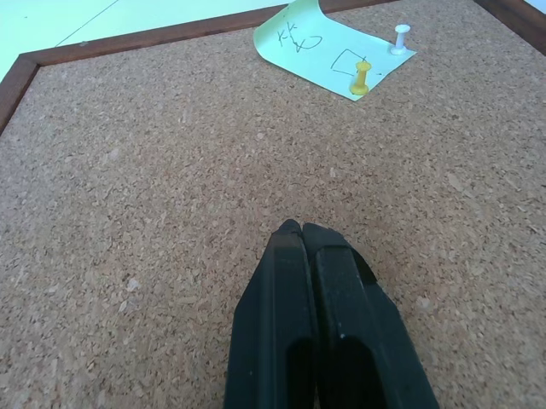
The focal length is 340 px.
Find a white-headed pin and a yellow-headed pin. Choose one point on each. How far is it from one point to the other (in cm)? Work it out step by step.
White-headed pin: at (401, 37), depth ≈ 15.9 cm
Yellow-headed pin: at (361, 77), depth ≈ 14.7 cm
Gap across the image ≈ 3.3 cm
Depth gap = 15.9 − 14.7 = 1.2 cm
Distance = √(gap across the image² + depth gap²) = √(3.3² + 1.2²) = 3.5 cm
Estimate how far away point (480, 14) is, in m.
0.178
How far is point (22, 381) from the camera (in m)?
0.092
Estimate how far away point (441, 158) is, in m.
0.121
